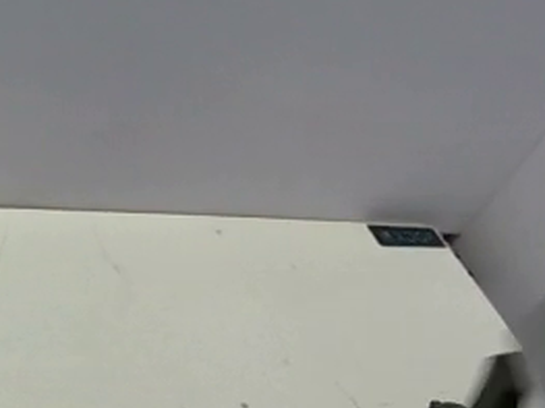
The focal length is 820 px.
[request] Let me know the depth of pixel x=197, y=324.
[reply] 67.3 centimetres
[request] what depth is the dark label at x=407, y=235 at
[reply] 94.8 centimetres
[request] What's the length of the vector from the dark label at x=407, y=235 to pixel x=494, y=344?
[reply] 16.3 centimetres
